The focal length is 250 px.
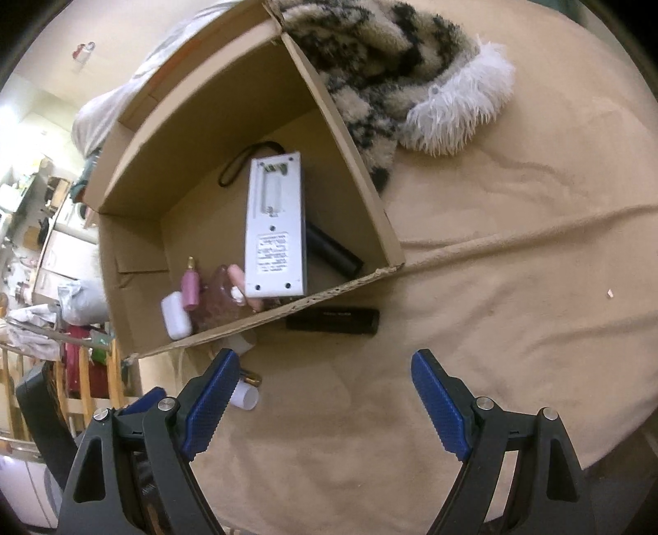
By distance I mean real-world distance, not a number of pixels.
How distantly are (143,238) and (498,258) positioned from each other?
15.22 inches

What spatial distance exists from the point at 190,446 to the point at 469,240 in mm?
203

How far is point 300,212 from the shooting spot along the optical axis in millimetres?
183

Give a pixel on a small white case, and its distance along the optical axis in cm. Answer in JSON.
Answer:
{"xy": [176, 315], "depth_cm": 25.0}

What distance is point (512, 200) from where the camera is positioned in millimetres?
158

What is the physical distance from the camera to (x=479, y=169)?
0.581 feet

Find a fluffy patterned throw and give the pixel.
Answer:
(390, 70)

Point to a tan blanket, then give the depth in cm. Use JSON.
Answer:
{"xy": [514, 289], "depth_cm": 14.5}

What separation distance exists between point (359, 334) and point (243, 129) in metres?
0.220

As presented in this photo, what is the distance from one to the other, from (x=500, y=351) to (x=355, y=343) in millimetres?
109

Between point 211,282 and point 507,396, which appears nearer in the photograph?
point 507,396

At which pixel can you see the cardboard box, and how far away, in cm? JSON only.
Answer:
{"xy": [136, 264], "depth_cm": 24.7}

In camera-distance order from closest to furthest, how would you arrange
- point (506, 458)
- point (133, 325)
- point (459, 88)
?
point (506, 458), point (459, 88), point (133, 325)

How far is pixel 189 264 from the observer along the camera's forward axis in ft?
0.879

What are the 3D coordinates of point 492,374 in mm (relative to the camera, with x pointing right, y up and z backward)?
(113, -61, -139)

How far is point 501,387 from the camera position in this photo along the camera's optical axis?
0.436 ft

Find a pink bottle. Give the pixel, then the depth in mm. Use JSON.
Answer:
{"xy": [191, 290], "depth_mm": 248}

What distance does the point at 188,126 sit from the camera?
0.550ft

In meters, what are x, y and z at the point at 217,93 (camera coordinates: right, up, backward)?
(-0.088, 0.154, -0.145)

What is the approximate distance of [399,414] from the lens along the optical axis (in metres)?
0.160

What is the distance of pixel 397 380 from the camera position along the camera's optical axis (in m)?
0.168

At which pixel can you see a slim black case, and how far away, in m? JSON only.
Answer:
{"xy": [334, 320], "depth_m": 0.196}

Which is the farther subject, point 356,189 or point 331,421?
point 356,189
